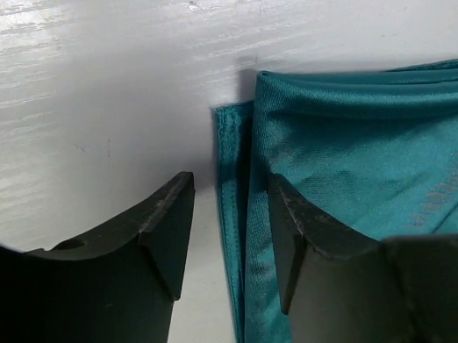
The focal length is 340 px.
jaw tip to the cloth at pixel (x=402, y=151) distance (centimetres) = 10.6
